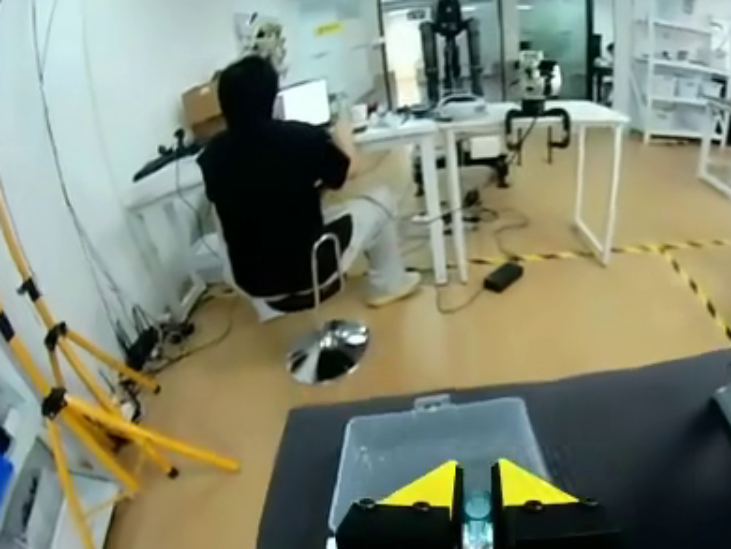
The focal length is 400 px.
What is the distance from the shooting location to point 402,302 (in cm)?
179.3

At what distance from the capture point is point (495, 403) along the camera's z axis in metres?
0.268

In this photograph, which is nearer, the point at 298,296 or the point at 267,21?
the point at 298,296

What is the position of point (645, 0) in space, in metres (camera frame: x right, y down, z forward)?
(2.589, -3.059, 2.673)

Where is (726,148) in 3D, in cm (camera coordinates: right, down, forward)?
(386.6, -161.5, 294.5)

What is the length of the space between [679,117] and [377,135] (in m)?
3.822

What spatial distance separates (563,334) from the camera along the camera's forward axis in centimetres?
137.5

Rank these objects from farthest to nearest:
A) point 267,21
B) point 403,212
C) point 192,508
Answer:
point 267,21, point 403,212, point 192,508

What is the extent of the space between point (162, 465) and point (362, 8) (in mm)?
5461

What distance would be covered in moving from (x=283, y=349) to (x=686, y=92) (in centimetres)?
456.2

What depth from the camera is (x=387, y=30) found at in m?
4.745

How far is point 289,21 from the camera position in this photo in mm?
4327

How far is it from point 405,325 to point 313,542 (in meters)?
1.430

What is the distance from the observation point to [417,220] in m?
2.447

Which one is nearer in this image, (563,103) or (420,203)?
(563,103)

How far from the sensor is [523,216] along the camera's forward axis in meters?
2.271

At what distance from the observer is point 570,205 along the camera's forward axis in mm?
2288
